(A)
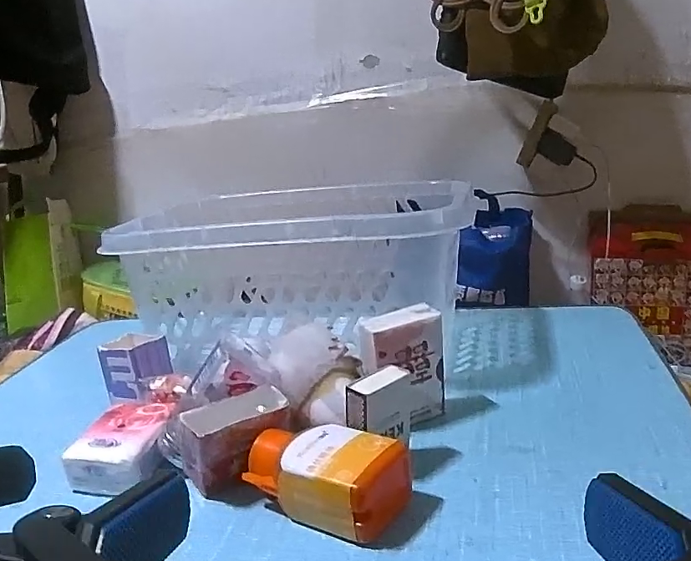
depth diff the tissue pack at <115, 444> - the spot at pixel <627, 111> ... -71.0cm
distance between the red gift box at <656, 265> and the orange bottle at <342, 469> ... 97.7cm
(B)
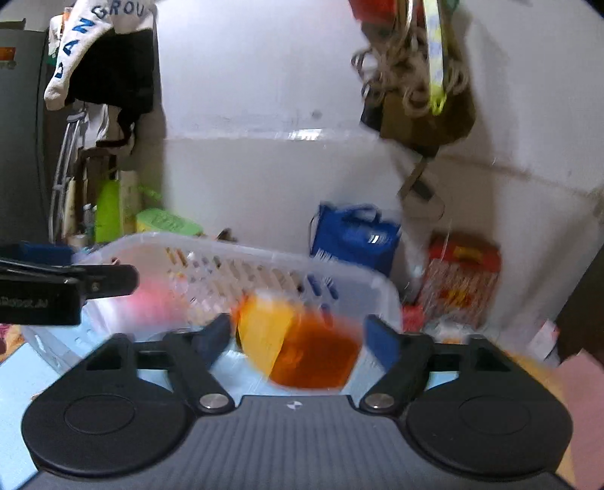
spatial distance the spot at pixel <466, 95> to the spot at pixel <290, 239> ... 70.2cm
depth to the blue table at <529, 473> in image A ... 31.2cm
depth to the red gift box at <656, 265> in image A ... 105.2cm
